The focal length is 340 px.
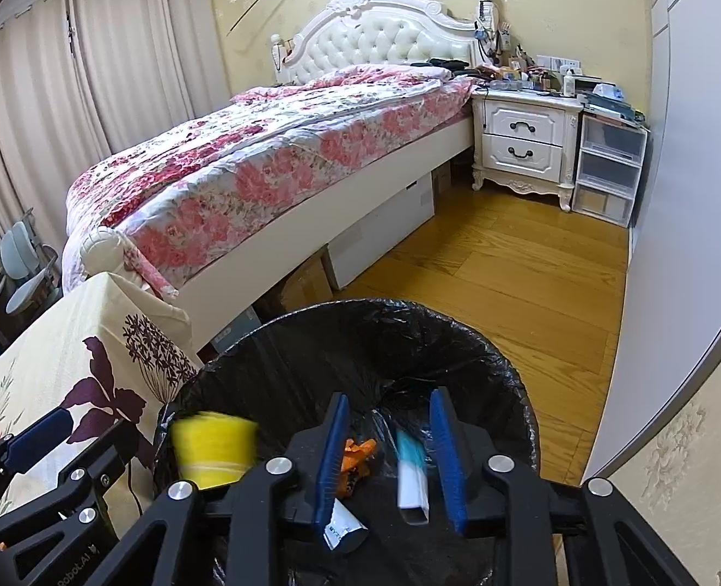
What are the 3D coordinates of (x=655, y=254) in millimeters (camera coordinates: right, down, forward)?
(760, -121, 615)

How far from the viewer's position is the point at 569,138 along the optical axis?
1.177 meters

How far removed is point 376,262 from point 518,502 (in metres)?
1.265

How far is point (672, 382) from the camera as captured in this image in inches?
11.37

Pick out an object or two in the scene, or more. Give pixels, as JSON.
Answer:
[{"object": "teal-capped white pen", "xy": [411, 474]}]

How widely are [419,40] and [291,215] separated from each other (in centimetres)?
162.5

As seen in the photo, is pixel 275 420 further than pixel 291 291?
No

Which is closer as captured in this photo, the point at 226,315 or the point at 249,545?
the point at 249,545

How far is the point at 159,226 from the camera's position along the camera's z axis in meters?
0.591

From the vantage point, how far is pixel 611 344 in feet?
2.637

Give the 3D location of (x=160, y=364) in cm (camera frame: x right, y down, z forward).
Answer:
(-24.6, 8.1, 34.8)

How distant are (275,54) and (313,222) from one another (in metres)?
2.437

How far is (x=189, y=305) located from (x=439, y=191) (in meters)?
1.292

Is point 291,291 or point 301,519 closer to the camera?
point 301,519

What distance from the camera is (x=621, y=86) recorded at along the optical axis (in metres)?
1.093

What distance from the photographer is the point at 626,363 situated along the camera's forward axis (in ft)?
1.994

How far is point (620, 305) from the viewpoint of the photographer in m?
0.906

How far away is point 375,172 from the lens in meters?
1.072
